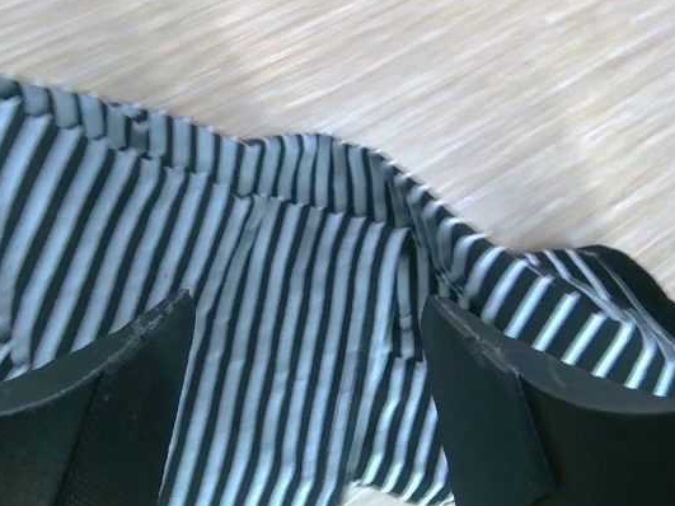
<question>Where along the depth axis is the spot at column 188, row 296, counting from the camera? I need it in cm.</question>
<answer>~14.0 cm</answer>
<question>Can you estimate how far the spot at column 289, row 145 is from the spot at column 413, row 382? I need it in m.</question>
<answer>~0.122 m</answer>
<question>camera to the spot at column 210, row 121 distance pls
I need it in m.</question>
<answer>~0.217 m</answer>
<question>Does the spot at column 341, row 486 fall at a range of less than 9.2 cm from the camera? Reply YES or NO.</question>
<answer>NO</answer>
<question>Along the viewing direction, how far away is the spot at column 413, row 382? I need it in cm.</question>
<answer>~23.1 cm</answer>
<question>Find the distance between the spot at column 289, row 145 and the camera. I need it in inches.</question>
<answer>~8.9 in</answer>
